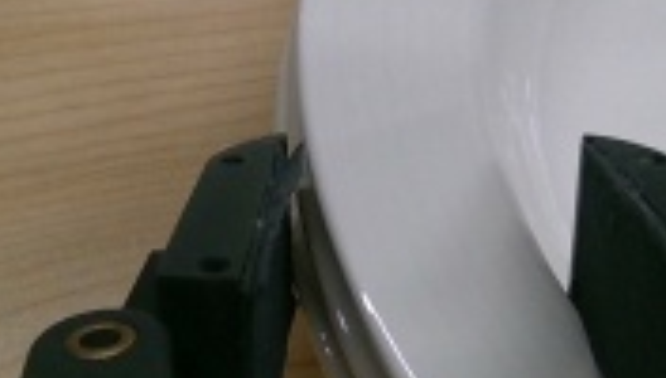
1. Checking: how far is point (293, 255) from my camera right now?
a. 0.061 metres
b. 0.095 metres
b
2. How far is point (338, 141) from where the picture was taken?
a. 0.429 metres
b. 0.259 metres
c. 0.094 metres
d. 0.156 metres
c
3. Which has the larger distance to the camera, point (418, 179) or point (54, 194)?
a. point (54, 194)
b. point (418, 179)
a
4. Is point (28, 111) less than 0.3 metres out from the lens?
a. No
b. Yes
b
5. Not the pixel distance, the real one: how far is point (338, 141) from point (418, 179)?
0.010 metres
